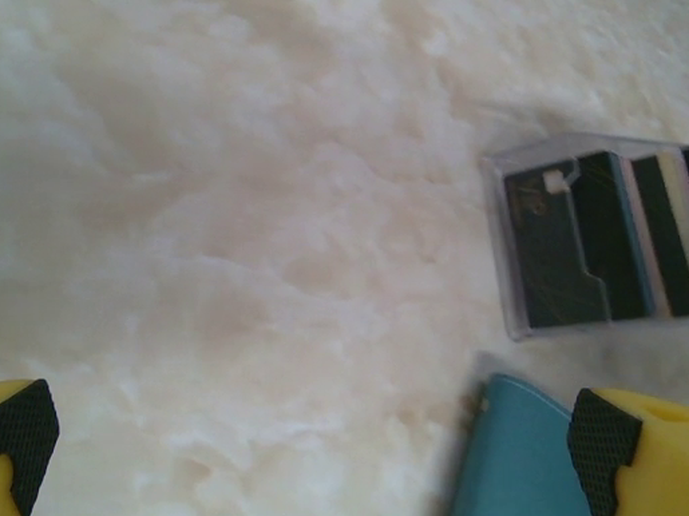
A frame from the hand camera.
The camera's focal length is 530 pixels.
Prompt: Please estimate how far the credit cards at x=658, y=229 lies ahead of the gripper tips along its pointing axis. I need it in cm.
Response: About 16.9 cm.

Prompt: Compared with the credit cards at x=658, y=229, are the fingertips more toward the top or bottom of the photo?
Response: Bottom.

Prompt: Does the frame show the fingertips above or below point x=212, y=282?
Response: Below.

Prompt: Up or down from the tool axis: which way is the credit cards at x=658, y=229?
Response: Down.

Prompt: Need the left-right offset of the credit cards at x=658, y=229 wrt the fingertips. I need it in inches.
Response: Right: 7.0 in.

